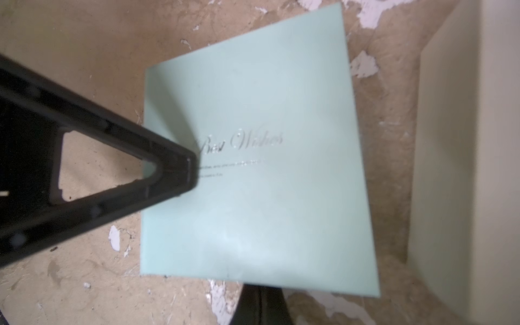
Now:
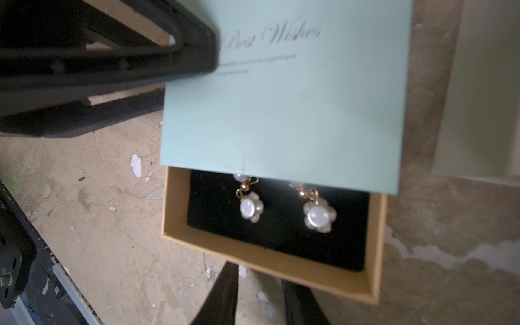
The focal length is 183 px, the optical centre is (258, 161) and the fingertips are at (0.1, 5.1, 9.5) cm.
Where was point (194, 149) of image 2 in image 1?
[176, 254]
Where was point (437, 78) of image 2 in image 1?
[402, 172]
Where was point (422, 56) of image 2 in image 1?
[387, 151]
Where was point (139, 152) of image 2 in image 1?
[119, 223]
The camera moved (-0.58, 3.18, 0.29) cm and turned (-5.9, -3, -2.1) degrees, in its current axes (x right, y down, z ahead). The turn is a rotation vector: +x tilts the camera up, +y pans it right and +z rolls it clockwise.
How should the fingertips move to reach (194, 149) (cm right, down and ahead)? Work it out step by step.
In image 1: (176, 254)
Lens distortion: small, but non-square pixels can throw off triangulation
Estimated depth ~ 7.8 cm
Right of the camera = (x - centre x) * depth / focal length = (194 - 258) * 7.8 / 183 = -2.7 cm
Down from the camera = (y - centre y) * depth / focal length = (149 - 161) * 7.8 / 183 = -0.5 cm
Offset = (right, down, depth) - fingertips = (-2.7, -0.5, 7.8) - (0.1, 5.1, 9.5) = (-2.8, -5.6, -1.7) cm
Would closing now pinch that exact spot? no
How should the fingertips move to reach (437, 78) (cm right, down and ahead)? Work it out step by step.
In image 1: (402, 172)
Lens distortion: small
Corrected for the turn = (402, 172) rotated by (5.9, 3, 2.1) degrees = (418, 159)
Disparity in y = 159 - 78 = 81 px
Pixels from centre = 159 - 161 = -2 px
Depth = (focal length * move down - pixels from centre * move ahead) / disparity = (183 * 3.18 - (-2) * 0.29) / 81 = (581.94 - (-0.58)) / 81 = 582.52 / 81 = 7.2 cm
Right of the camera ~ 7.1 cm
Down from the camera ~ -3.1 cm
Offset = (right, down, depth) - fingertips = (7.1, -3.1, 7.2) - (0.1, 5.1, 9.5) = (7.0, -8.2, -2.3) cm
Would closing now pinch that exact spot? no
